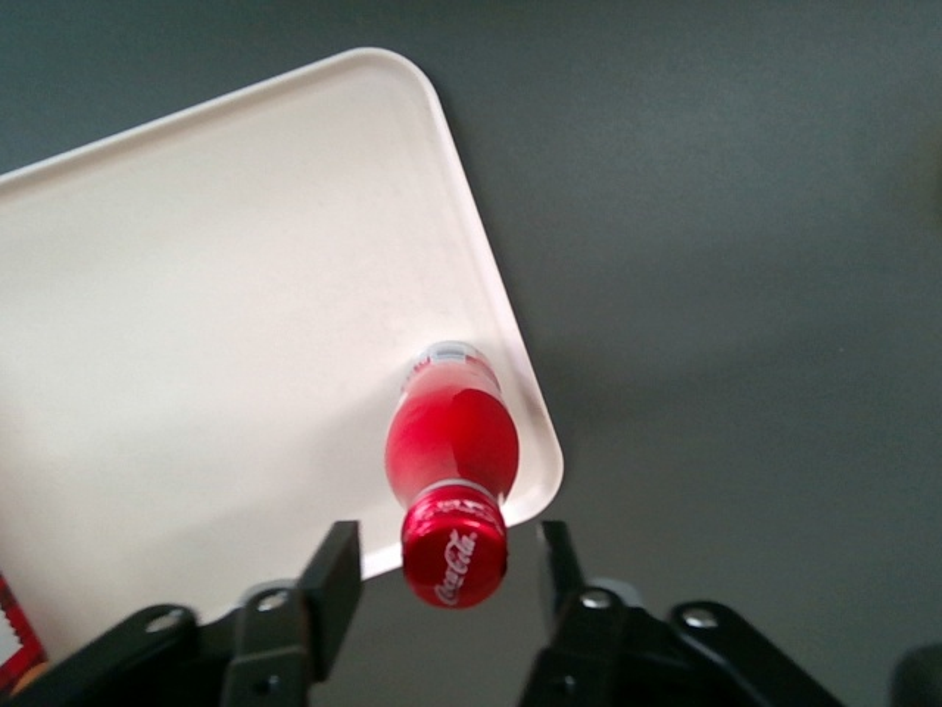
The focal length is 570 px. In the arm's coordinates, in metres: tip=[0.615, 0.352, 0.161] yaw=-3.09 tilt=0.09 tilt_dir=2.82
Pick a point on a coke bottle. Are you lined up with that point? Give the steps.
Coke bottle: at (449, 455)
Going straight down, the gripper lands at: (442, 549)
Error right in the picture ~ 0.004 m
Error up in the picture ~ 0.017 m
Picture right, in the arm's axes = (cos(yaw), sin(yaw)) = (cos(-3.09), sin(-3.09)) = (-0.999, -0.052)
Picture up, in the arm's axes = (-sin(yaw), cos(yaw)) = (0.052, -0.999)
Move = error right * picture right + error up * picture up = 0.004 * (-0.999, -0.052) + 0.017 * (0.052, -0.999) = (-0.003, -0.017) m
New position = tip + move = (0.615, 0.352) + (-0.003, -0.017) = (0.612, 0.335) m
Distance to move = sqrt((-0.003)**2 + (-0.017)**2) = 0.017 m
Lined up (within 0.02 m)? 0.017 < 0.02, so yes
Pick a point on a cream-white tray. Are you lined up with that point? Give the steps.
Cream-white tray: at (221, 339)
Going straight down, the gripper lands at: (442, 549)
Error right in the picture ~ -0.116 m
Error up in the picture ~ 0.039 m
Picture right, in the arm's axes = (cos(yaw), sin(yaw)) = (cos(-3.09), sin(-3.09)) = (-0.999, -0.052)
Picture up, in the arm's axes = (-sin(yaw), cos(yaw)) = (0.052, -0.999)
Move = error right * picture right + error up * picture up = -0.116 * (-0.999, -0.052) + 0.039 * (0.052, -0.999) = (0.118, -0.033) m
New position = tip + move = (0.615, 0.352) + (0.118, -0.033) = (0.733, 0.319) m
Distance to move = sqrt(0.118**2 + (-0.033)**2) = 0.123 m
Lined up (within 0.02 m)? 0.123 >= 0.02, so no
